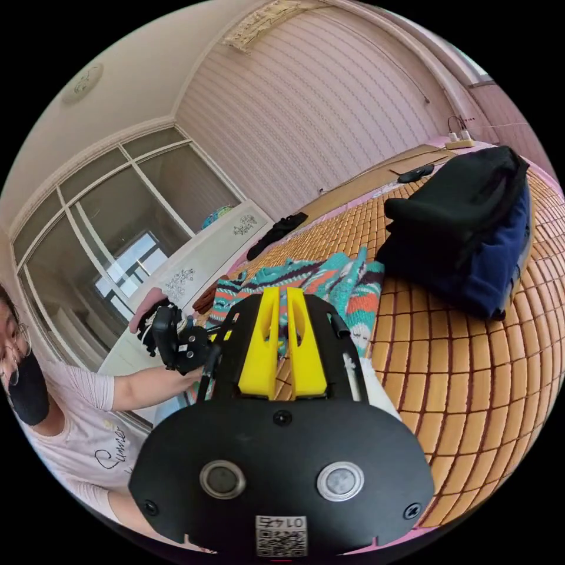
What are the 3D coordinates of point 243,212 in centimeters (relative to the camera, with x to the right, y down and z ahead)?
(-56.5, -104.4, 210.0)

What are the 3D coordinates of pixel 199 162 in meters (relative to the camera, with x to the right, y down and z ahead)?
(-1.283, -1.907, 1.879)

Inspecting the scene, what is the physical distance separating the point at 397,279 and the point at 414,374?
15.4cm

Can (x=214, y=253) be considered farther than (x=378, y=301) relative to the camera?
Yes

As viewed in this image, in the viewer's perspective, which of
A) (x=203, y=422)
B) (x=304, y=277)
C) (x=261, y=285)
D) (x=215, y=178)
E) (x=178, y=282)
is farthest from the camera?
(x=215, y=178)

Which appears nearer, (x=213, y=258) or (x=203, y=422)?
(x=203, y=422)

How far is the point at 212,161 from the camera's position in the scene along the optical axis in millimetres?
1869

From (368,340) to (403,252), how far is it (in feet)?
0.49

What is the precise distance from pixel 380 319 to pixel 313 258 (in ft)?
1.19

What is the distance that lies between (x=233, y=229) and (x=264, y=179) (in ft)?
2.64

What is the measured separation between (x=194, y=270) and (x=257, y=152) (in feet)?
5.42

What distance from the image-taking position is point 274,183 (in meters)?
1.94

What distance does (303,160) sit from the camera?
157.7 cm

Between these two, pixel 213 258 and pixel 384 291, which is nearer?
pixel 384 291

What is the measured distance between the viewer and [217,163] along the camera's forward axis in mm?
1914

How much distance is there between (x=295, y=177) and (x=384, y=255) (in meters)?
2.01

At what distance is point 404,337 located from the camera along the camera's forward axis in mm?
163

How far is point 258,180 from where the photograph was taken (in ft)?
6.48

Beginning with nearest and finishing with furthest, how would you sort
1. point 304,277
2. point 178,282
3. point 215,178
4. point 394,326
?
point 394,326 < point 304,277 < point 178,282 < point 215,178

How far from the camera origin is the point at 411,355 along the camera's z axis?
14.1 cm

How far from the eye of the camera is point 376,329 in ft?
0.65

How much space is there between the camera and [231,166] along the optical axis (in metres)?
1.91

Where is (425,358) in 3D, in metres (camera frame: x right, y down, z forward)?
(0.150, 0.073, 0.127)
